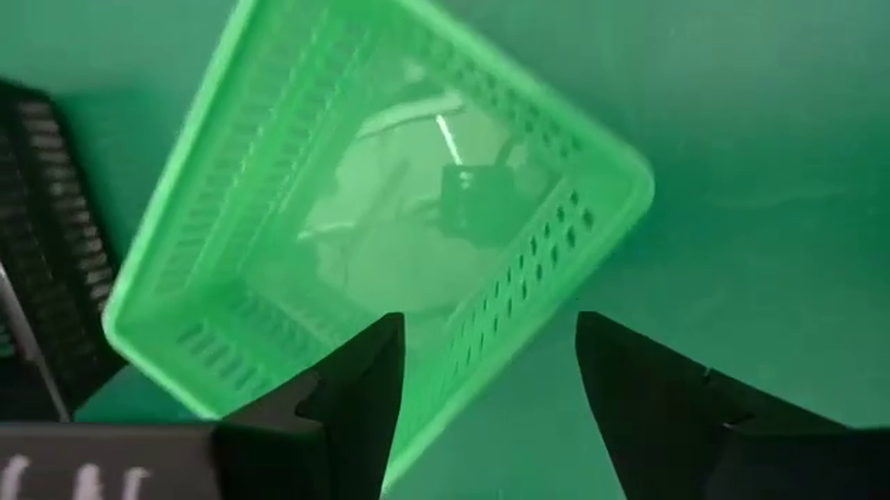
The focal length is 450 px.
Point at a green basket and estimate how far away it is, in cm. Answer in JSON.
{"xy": [391, 181], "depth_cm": 17.8}
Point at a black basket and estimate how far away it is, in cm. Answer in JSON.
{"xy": [78, 282], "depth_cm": 18.4}
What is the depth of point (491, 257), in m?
0.17
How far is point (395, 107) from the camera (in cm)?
16.9
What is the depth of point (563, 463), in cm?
19.3
